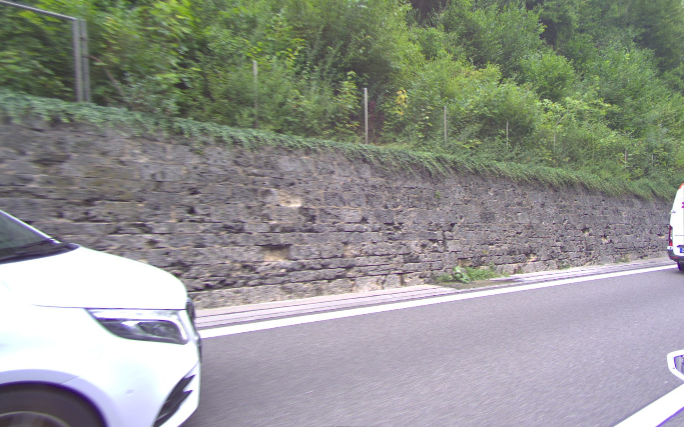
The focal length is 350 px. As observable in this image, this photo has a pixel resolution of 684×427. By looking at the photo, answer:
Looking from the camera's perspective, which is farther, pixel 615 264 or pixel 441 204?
pixel 615 264

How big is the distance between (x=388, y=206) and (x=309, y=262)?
224 cm

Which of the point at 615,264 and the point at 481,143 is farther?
the point at 615,264

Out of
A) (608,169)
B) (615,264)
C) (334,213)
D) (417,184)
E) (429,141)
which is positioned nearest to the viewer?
(334,213)

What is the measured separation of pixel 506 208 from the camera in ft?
31.6

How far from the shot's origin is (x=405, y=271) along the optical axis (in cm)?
736

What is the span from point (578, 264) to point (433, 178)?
18.5ft

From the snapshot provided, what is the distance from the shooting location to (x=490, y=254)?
8.81 meters

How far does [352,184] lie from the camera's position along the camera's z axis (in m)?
7.16

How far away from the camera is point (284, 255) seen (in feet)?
20.0

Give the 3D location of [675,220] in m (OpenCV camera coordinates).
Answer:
(8.75, 0.10, 9.26)

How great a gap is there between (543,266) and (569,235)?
1899mm

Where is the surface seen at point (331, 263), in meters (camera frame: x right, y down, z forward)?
(-0.25, 0.85, 6.50)

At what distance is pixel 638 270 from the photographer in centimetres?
973

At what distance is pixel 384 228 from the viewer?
735cm

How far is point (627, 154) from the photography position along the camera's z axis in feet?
50.6

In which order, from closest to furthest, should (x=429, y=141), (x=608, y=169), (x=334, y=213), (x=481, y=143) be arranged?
(x=334, y=213)
(x=429, y=141)
(x=481, y=143)
(x=608, y=169)

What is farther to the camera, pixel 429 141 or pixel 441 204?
pixel 429 141

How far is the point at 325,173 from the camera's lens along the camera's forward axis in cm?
695

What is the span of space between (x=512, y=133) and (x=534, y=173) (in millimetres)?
1434

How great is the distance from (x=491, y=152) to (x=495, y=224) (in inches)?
77.2

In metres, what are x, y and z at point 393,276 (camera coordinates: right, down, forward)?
(0.99, 1.18, 7.16)

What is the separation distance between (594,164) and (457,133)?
7.33m
